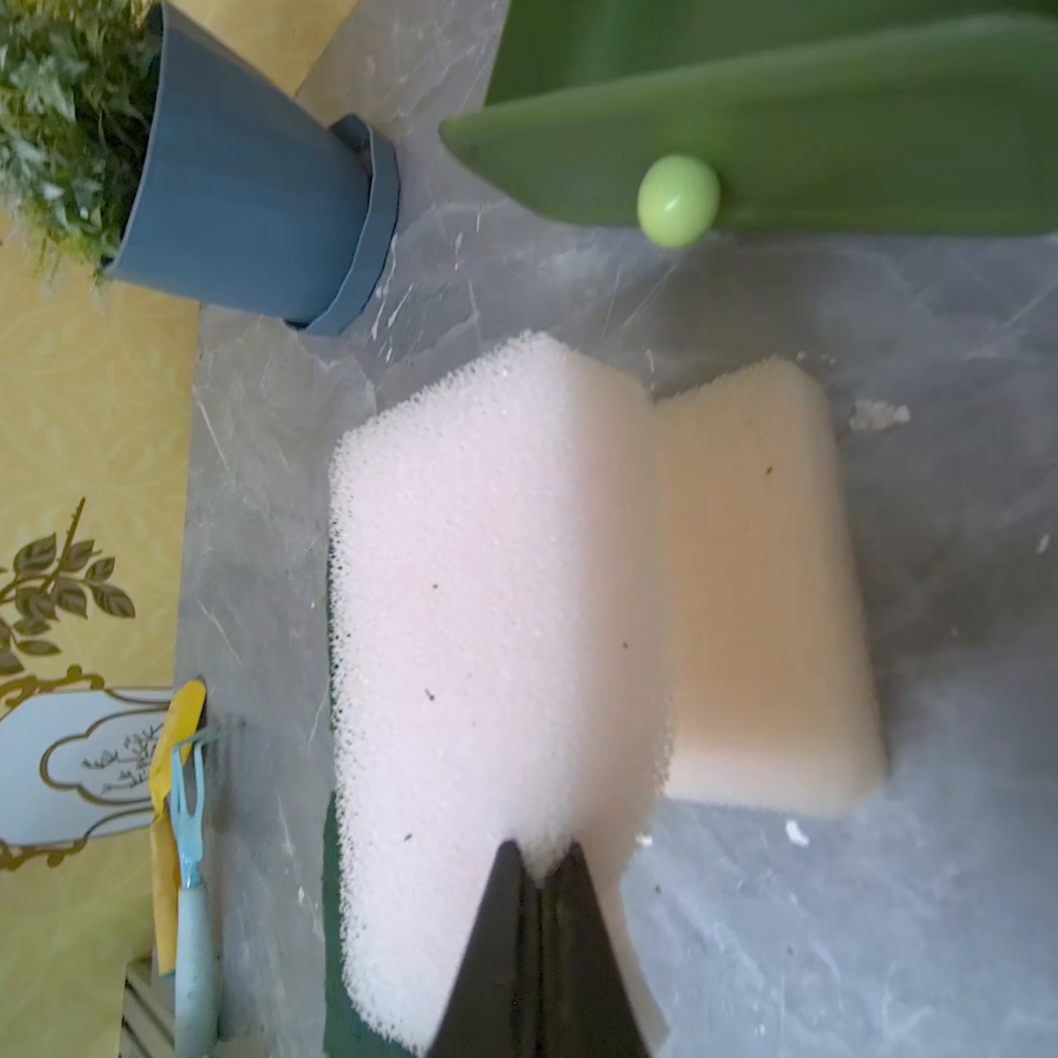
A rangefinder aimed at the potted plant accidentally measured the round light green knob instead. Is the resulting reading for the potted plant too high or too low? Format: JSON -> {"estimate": "too low"}
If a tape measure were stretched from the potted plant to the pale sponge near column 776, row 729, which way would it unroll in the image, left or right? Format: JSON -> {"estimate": "right"}
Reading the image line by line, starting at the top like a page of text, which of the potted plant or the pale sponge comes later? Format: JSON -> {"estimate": "the pale sponge"}
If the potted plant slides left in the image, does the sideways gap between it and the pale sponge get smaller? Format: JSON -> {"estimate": "no"}
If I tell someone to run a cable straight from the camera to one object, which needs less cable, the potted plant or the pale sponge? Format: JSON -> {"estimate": "the pale sponge"}
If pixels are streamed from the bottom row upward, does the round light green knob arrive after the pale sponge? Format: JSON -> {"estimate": "yes"}
